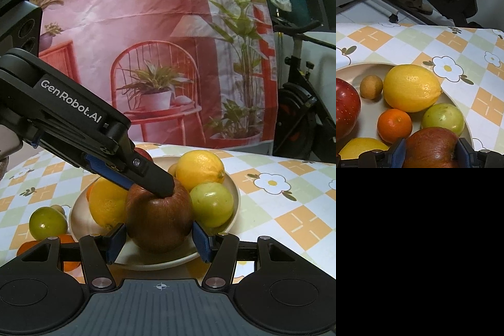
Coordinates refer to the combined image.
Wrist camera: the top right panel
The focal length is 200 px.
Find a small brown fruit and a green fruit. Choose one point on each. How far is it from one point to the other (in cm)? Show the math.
Small brown fruit: pixel (371, 87), depth ≈ 21.8 cm
Green fruit: pixel (442, 118), depth ≈ 20.7 cm
Gap in the image plane ≈ 8.6 cm
Depth gap = 21.8 - 20.7 = 1.1 cm
Distance = √(gap in the image plane² + depth gap²) = √(8.6² + 1.1²) = 8.7 cm
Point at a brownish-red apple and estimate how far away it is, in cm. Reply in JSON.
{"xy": [433, 162], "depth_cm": 14.1}
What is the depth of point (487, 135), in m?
0.270
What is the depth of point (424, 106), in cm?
21.1
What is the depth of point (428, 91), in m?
0.208
